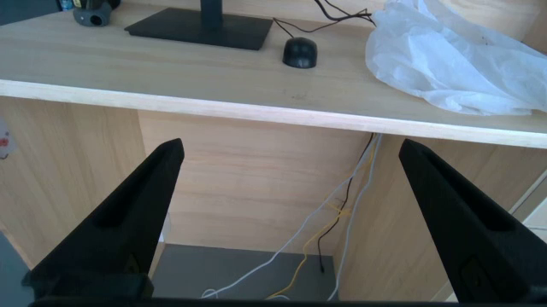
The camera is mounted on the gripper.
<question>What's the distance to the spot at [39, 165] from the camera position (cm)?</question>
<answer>52.4</answer>
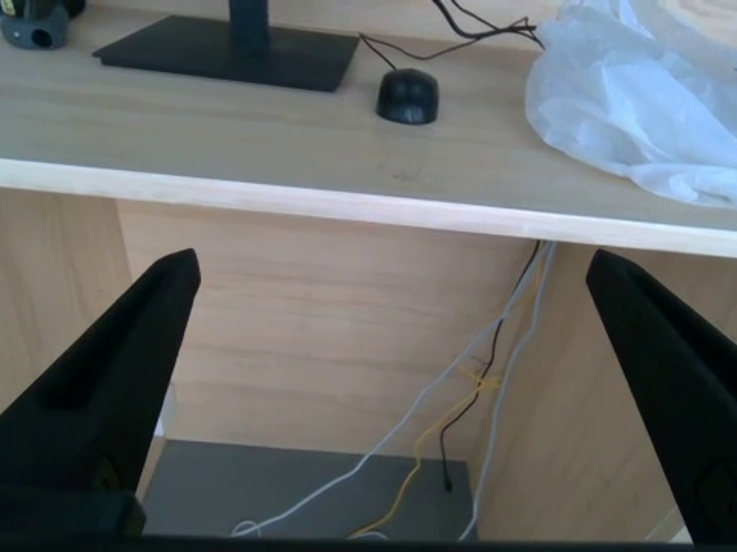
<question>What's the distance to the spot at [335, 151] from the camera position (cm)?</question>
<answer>36.2</answer>
